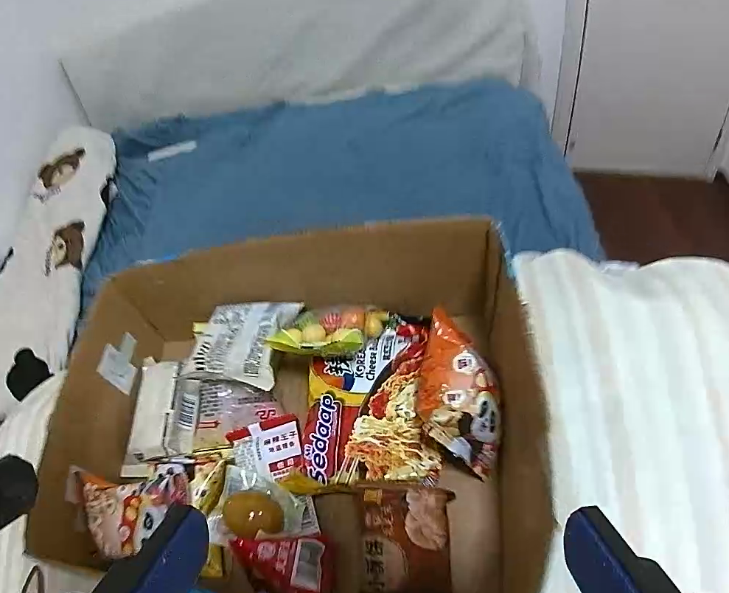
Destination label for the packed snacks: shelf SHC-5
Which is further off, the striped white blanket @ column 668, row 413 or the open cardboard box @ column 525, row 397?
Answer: the striped white blanket
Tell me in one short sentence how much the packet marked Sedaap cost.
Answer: I can't tell from the photo how much that packet cost.
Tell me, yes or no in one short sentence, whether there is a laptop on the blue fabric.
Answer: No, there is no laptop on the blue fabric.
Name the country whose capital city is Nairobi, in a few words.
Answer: Kenya
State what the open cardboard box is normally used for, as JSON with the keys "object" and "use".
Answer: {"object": "cardboard box", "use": "storing or carrying items"}
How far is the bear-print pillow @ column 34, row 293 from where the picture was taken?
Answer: 93 cm
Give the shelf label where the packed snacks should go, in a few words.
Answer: Shelf SHC-5
